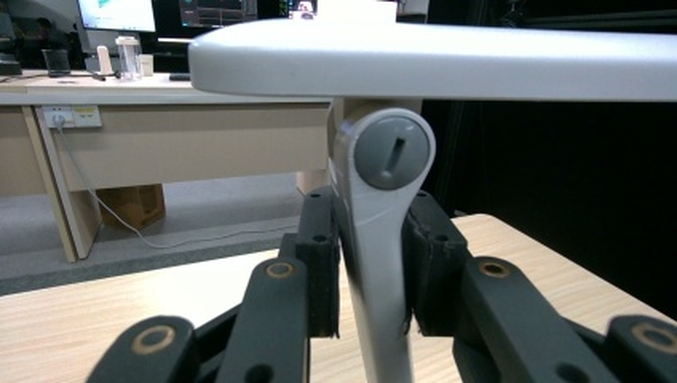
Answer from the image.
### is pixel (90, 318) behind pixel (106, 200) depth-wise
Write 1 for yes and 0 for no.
0

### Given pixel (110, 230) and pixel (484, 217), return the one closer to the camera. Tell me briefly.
For pixel (110, 230) versus pixel (484, 217), closer to the camera is pixel (484, 217).

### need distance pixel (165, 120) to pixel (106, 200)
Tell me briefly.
The 3D distance between pixel (165, 120) and pixel (106, 200) comes to 0.57 metres.

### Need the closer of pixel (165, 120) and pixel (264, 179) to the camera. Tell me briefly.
Between pixel (165, 120) and pixel (264, 179), the one more in the foreground is pixel (165, 120).

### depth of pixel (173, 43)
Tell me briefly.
The depth of pixel (173, 43) is 1.67 metres.

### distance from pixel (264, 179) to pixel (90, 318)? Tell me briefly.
Measured in 3D, the distance from pixel (264, 179) to pixel (90, 318) is 2.16 metres.

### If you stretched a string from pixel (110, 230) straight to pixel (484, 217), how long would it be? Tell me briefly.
Going straight from pixel (110, 230) to pixel (484, 217) covers 1.80 metres.

